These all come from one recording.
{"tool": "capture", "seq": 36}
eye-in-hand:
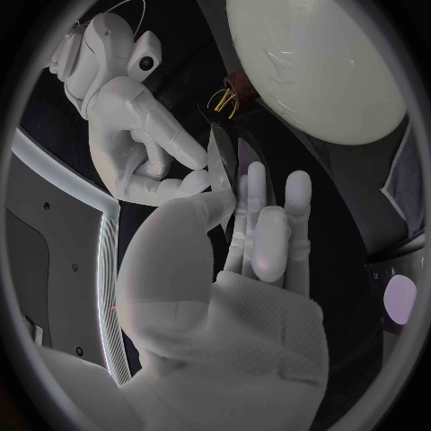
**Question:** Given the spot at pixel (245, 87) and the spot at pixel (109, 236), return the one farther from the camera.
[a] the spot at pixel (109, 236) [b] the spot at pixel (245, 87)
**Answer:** [a]

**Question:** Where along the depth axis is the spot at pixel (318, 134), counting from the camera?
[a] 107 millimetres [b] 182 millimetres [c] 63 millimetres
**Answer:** [c]

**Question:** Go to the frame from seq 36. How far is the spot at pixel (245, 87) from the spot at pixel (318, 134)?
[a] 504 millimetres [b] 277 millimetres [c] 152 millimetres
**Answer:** [b]

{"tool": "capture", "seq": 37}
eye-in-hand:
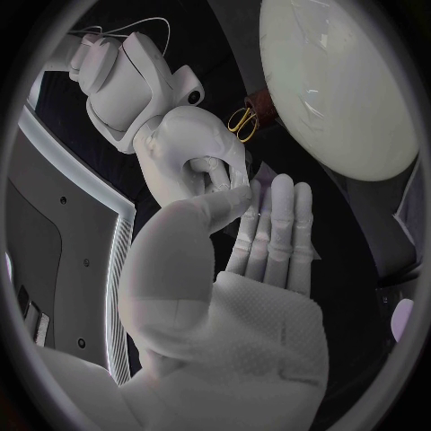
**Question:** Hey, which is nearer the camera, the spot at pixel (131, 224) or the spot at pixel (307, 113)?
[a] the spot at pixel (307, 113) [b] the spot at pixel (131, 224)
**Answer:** [a]

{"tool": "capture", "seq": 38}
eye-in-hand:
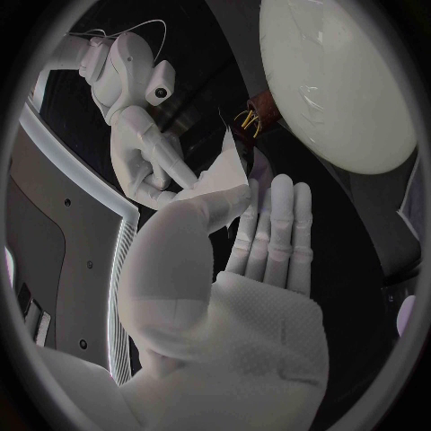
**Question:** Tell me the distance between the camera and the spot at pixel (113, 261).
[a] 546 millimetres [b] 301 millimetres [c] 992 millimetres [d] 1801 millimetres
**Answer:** [c]

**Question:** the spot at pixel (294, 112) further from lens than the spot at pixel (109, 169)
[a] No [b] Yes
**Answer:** [a]

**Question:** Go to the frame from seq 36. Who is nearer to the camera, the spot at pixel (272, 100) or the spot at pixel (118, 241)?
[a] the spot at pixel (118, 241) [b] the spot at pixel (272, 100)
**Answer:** [b]

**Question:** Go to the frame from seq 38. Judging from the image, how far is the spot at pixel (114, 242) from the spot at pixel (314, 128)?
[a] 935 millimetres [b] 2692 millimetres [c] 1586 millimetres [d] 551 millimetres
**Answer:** [c]

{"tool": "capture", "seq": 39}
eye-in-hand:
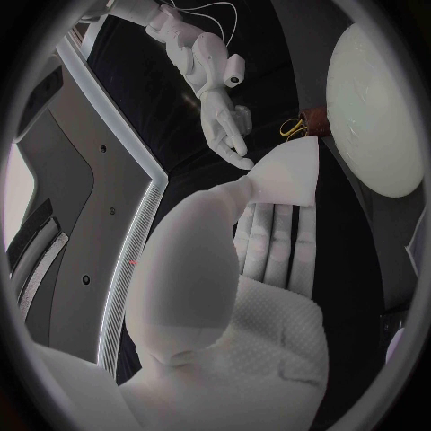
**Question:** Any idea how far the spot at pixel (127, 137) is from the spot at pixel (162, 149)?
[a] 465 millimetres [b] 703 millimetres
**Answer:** [a]

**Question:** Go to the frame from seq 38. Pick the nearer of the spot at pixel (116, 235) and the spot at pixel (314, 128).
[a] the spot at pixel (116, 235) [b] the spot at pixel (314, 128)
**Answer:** [b]

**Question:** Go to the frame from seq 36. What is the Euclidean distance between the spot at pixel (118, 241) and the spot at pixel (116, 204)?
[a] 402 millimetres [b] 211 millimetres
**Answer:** [a]

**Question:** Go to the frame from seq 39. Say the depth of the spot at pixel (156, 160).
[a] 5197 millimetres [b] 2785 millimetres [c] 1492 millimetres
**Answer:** [c]

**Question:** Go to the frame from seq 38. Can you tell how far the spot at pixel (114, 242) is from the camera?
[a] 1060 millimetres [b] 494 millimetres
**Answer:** [a]

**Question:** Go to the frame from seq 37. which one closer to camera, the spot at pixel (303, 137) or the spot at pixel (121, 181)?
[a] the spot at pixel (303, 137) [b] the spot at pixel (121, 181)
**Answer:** [a]

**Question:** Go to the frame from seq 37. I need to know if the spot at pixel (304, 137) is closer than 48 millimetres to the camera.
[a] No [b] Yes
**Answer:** [a]

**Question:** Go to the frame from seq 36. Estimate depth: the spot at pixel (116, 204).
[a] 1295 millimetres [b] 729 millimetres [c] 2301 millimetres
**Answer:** [a]

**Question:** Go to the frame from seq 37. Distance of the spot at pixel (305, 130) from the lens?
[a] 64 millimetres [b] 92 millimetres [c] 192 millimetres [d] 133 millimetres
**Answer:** [a]

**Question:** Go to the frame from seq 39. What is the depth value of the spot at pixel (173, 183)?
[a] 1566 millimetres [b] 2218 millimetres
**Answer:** [a]

